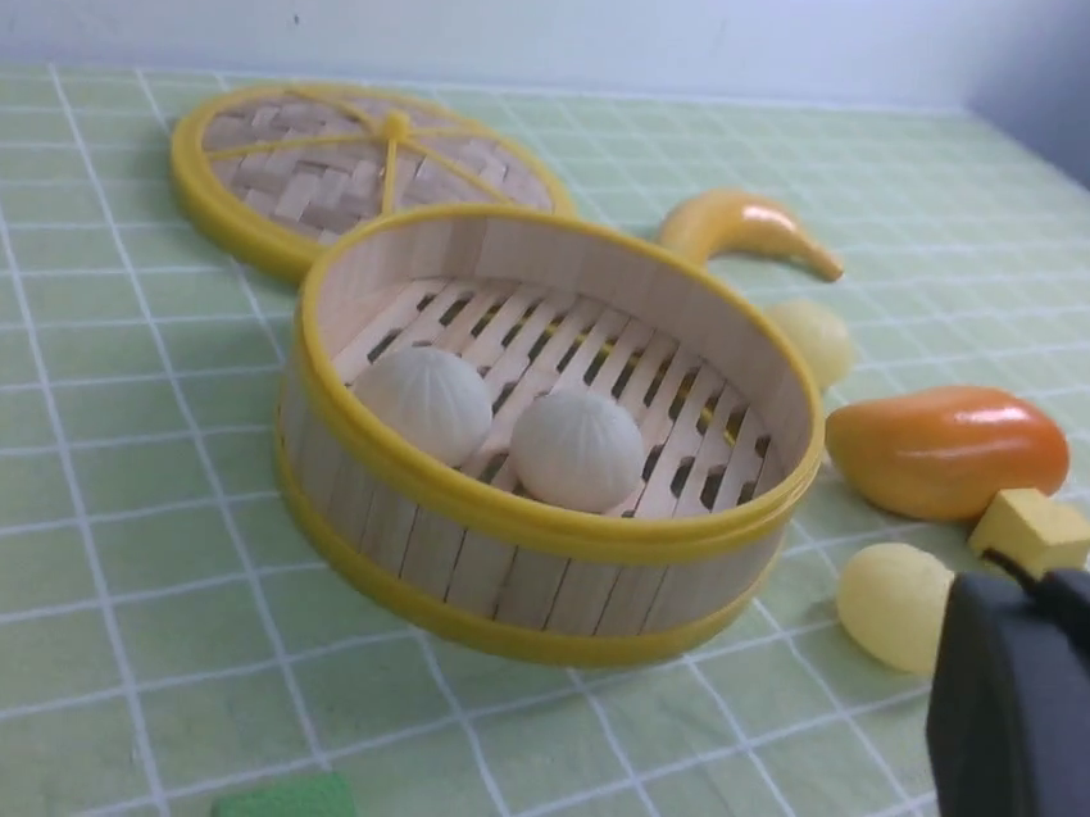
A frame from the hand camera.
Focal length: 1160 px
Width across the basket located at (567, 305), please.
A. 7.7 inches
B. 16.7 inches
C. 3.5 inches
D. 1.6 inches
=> A.
